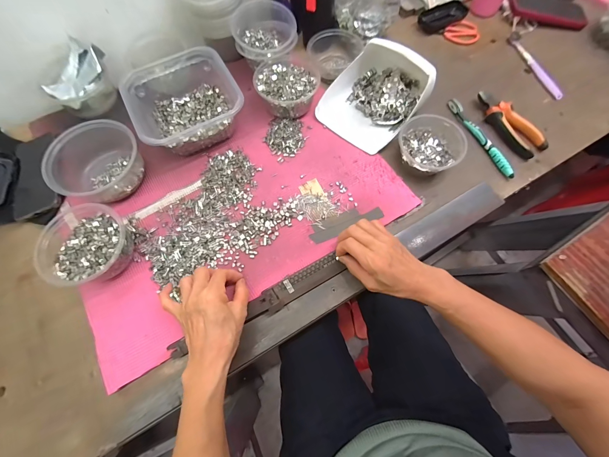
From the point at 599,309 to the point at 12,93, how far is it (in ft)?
3.506

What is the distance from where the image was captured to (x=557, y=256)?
1.478 feet

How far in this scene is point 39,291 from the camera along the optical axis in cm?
40.8

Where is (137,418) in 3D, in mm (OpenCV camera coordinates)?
(-220, 250, 352)

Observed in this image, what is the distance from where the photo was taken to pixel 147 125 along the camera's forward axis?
437 mm

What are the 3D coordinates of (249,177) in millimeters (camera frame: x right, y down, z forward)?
(-95, -88, 462)

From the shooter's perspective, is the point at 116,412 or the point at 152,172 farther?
the point at 152,172

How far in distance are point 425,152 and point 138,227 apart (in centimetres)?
49.8

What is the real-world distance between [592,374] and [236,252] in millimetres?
451

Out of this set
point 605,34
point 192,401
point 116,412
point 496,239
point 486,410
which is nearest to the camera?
point 192,401

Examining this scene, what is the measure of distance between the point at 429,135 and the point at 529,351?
0.349 meters

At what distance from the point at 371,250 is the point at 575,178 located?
59.38 inches

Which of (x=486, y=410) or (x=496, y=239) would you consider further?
(x=496, y=239)

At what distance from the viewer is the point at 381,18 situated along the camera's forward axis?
1.786 ft

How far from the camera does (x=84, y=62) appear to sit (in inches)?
18.78

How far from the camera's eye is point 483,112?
0.518 meters

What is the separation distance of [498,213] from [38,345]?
60.63 inches

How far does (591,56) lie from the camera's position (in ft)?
1.914

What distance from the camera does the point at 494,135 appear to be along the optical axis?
1.644 feet

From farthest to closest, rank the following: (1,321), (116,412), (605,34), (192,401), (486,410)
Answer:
(605,34) → (486,410) → (1,321) → (116,412) → (192,401)

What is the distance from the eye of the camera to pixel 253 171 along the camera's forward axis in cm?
46.7

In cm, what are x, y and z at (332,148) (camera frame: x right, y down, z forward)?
(5.1, -14.6, 48.8)
